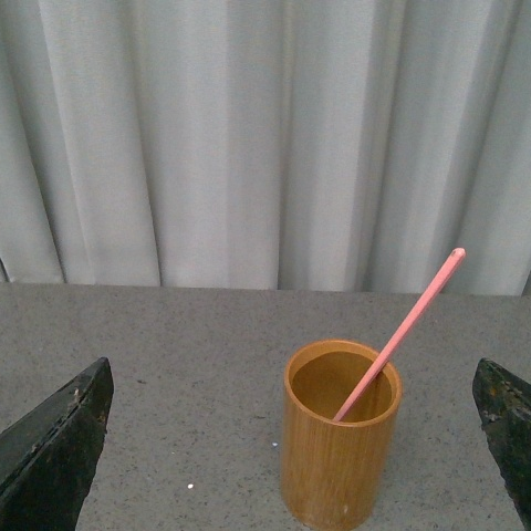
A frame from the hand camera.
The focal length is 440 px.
### How far is the tan-orange holder at (341, 433) from my fingertips in centimeters? Roughly is fine.
21 cm

